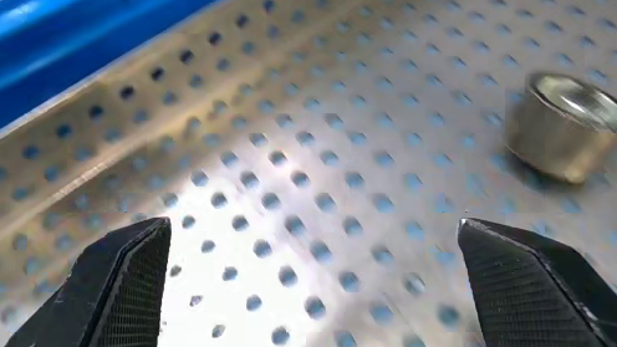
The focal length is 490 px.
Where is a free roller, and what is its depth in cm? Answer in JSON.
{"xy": [567, 124], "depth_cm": 14.8}
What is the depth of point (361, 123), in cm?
19.5
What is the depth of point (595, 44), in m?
0.190
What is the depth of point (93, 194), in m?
0.197
